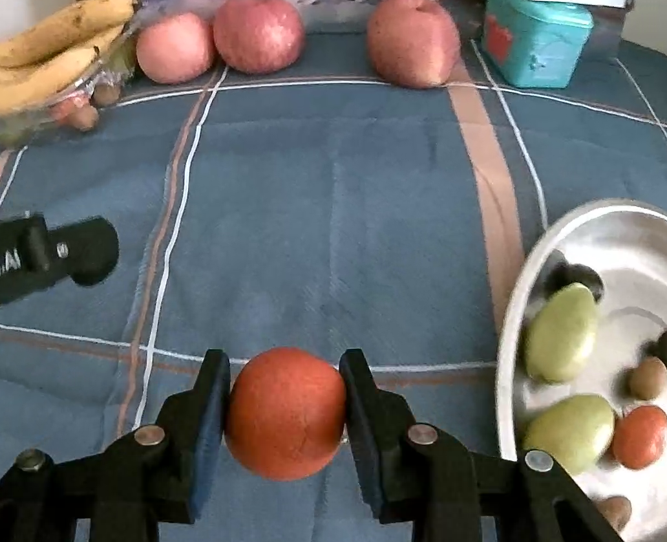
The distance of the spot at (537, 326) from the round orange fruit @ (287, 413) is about 143 millimetres.
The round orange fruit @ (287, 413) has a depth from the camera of 95 millimetres.
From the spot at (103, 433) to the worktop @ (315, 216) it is 178 millimetres.
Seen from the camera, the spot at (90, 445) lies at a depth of 177 millimetres.
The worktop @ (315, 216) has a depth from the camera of 236 millimetres.
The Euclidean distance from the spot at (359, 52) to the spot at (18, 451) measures 406 millimetres.
